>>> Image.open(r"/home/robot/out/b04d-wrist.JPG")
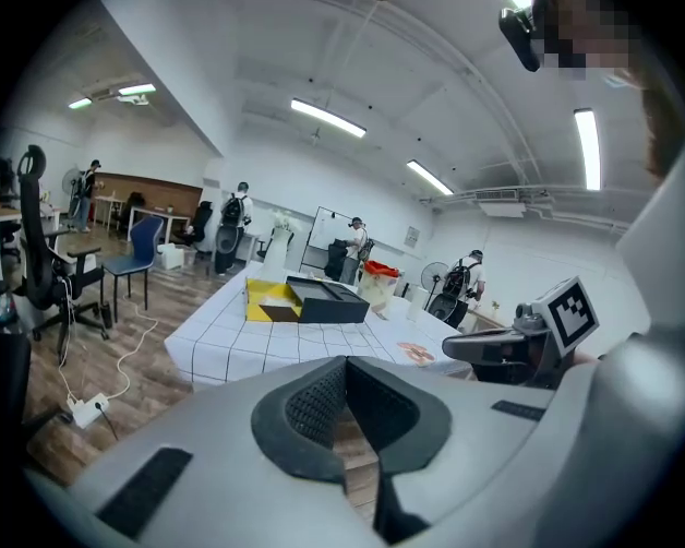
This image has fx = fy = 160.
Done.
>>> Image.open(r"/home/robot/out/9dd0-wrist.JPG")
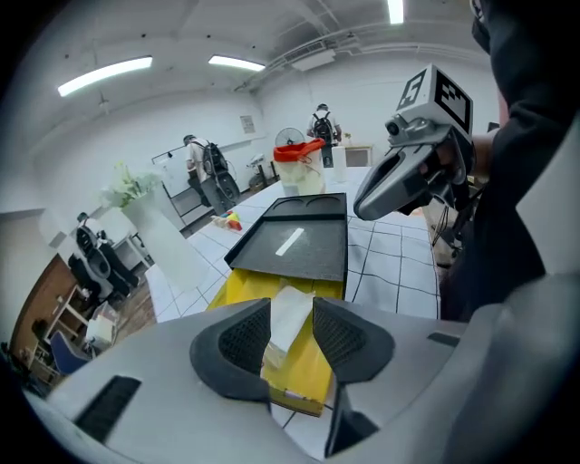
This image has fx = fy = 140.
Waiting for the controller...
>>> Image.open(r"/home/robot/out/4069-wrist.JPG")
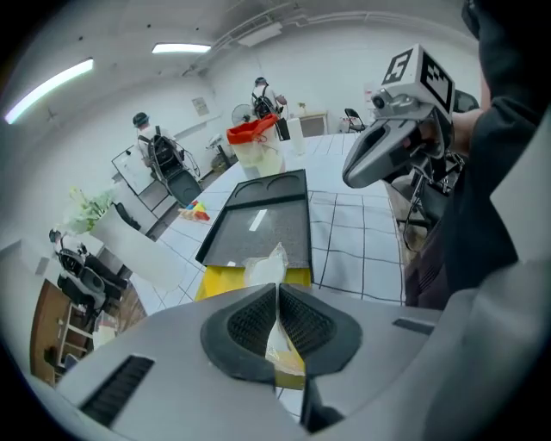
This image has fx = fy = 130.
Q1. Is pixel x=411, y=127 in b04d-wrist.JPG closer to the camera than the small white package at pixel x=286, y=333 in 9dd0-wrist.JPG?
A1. Nope

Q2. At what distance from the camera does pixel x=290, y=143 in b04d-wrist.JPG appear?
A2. About 3.10 m

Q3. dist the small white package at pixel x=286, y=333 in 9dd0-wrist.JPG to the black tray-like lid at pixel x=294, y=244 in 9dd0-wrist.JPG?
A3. About 0.14 m

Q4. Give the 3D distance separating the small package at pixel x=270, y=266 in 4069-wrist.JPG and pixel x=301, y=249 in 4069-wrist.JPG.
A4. About 0.08 m

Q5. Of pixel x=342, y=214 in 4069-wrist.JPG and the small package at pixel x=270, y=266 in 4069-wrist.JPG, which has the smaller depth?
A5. The small package at pixel x=270, y=266 in 4069-wrist.JPG

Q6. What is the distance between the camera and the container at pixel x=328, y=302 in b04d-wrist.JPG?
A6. About 0.49 m

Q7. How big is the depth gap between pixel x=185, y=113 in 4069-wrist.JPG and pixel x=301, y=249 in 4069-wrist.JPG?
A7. About 2.27 m

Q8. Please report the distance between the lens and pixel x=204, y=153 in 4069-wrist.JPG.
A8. About 3.29 m

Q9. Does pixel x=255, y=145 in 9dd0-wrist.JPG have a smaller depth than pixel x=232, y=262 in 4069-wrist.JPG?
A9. Nope

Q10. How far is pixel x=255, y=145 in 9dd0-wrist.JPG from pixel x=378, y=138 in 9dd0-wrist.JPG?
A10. About 3.45 m

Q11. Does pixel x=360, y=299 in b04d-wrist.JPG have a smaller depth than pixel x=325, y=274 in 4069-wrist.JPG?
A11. Nope

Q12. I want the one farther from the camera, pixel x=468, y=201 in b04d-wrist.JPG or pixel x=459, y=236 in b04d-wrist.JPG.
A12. Pixel x=459, y=236 in b04d-wrist.JPG

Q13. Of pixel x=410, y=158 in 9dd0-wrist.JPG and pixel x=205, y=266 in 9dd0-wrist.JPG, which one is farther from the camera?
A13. Pixel x=205, y=266 in 9dd0-wrist.JPG

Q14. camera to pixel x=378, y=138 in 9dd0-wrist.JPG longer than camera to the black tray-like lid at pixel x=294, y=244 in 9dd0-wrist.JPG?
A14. Yep

